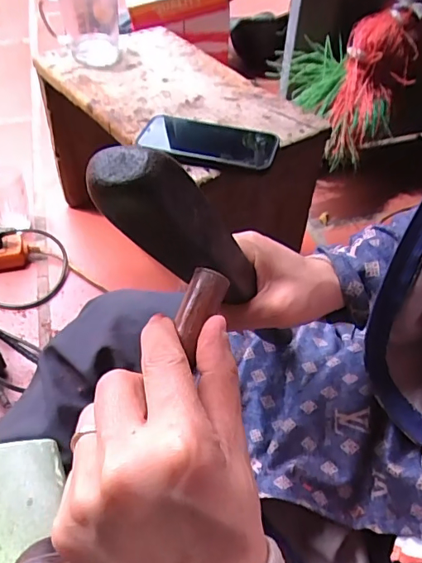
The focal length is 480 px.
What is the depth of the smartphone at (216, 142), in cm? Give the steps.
Opposite edges: (139, 133), (274, 158)
Physical span across the view ≈ 16.8 cm
Span in pixels = √((274 − 139)² + (158 − 133)²) = 137 px
Distance = focal length × physical span / span in pixels = 480 × 16.8 / 137 = 58.9 cm
